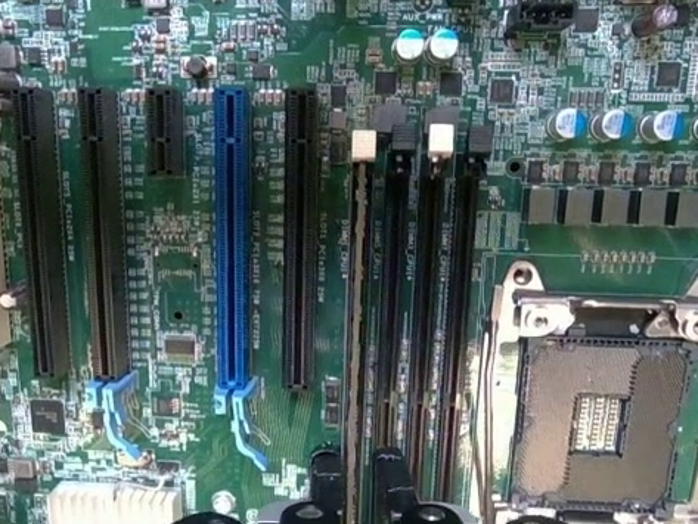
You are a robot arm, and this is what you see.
**Question:** Which direction, left or right, should a viewer glance to move from the empty CPU socket at pixel column 601, row 418 over to the ram at pixel column 354, row 300 in this picture?
**Answer:** left

**Question:** If the ram at pixel column 354, row 300 slides right in the image, does the sideways gap between it and the empty CPU socket at pixel column 601, row 418 get smaller?
**Answer:** yes

